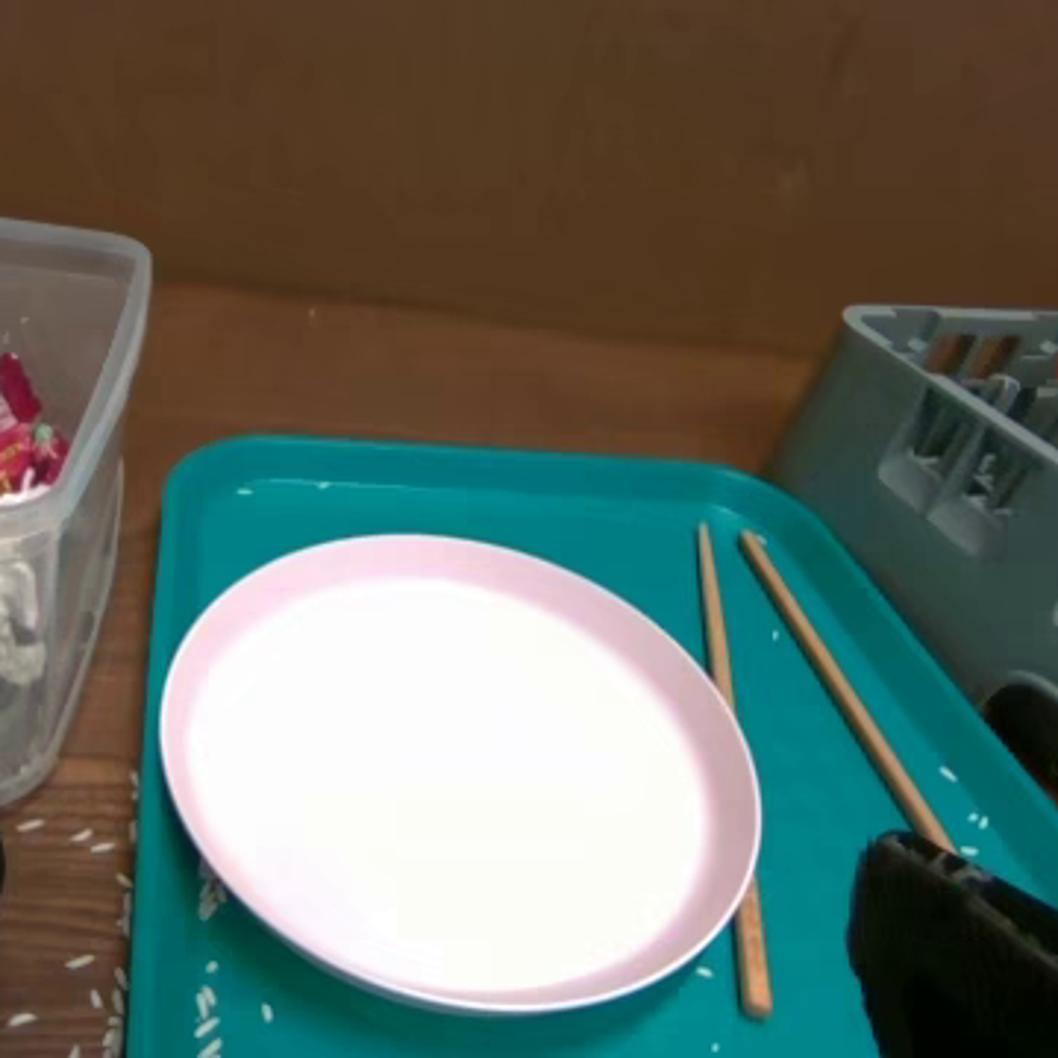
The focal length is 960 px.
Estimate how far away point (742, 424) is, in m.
0.56
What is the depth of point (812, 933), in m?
0.28
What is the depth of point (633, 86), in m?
0.55
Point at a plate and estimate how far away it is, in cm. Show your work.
Position in the image: (459, 768)
Edge pixels: (185, 638), (729, 910)
Size in pixels = sqrt((729 - 185)**2 + (910 - 638)**2) = 608 px
Physical size ~ 18.1 cm
Distance from the camera = focal length * physical size / size in pixels = 960 * 18.1 / 608 = 28.6 cm
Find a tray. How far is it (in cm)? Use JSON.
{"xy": [268, 495], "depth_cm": 41.6}
